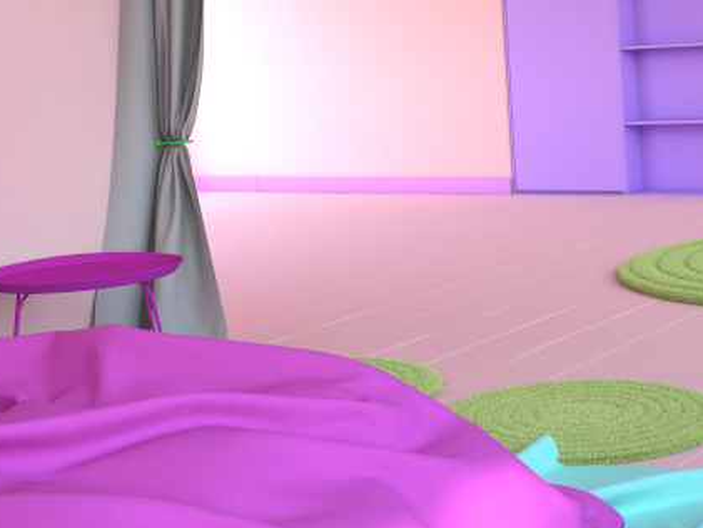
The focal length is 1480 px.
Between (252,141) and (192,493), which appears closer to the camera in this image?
(192,493)

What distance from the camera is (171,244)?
16.8 feet

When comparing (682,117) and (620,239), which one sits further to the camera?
(682,117)

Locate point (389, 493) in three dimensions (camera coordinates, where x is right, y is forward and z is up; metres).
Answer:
(0.07, 2.64, -0.40)

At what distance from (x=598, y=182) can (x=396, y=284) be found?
3180 millimetres

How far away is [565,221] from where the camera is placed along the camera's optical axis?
8.18 m

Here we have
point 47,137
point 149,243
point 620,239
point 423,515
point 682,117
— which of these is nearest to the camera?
point 423,515

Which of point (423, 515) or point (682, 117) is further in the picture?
point (682, 117)

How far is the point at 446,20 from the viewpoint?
9830 millimetres

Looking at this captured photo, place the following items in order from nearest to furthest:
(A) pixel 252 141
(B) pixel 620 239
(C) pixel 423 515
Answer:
(C) pixel 423 515 → (B) pixel 620 239 → (A) pixel 252 141

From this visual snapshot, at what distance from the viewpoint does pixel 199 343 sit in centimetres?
310

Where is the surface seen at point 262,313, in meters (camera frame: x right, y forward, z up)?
(-0.35, 6.04, -0.19)

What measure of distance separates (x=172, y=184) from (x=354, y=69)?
5.33 metres

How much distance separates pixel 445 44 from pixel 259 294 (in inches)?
153

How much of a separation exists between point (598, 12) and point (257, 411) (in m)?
6.82

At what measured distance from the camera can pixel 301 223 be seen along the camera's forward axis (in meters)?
8.97

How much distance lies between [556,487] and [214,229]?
5977 mm

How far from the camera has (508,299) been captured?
593 cm

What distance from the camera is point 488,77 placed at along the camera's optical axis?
9701 millimetres

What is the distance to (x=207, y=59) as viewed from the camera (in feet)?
36.7

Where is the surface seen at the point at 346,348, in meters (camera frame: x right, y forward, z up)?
(-0.02, 5.23, -0.29)

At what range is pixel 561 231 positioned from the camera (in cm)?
781

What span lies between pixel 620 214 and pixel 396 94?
239 centimetres
